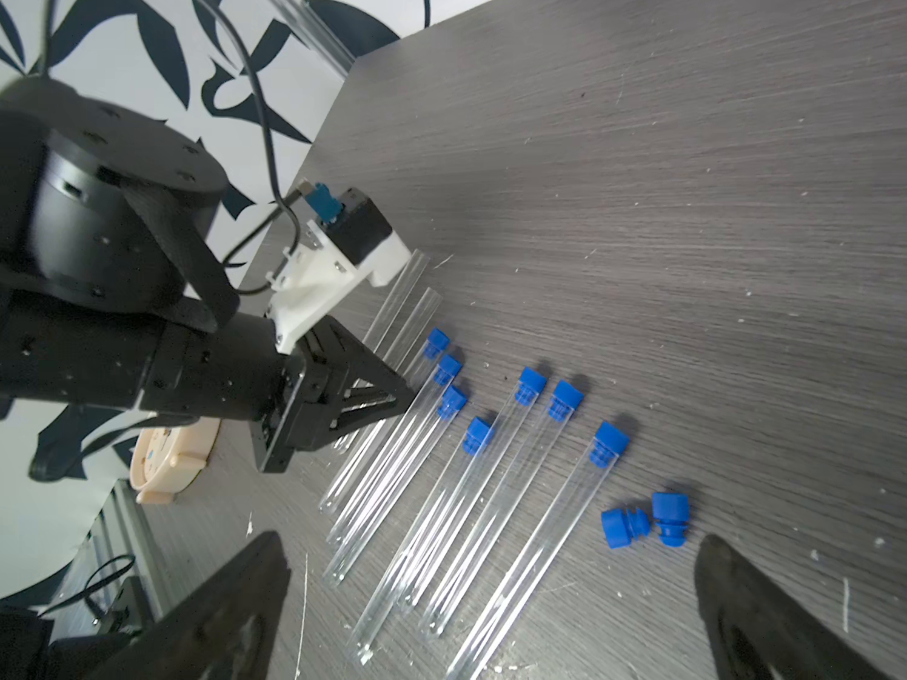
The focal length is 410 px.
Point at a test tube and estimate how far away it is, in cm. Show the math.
Location: (521, 471)
Edges: (423, 634), (572, 386)
Size in pixels = √((572 - 423)² + (634 - 386)²) = 289 px
Physical size ≈ 16.7 cm
Depth = focal length × physical size / size in pixels = 410 × 16.7 / 289 = 23.7 cm
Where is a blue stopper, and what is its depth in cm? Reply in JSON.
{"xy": [670, 504], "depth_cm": 18.5}
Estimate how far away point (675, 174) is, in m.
0.266
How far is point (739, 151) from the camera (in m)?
0.245
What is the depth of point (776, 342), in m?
0.196
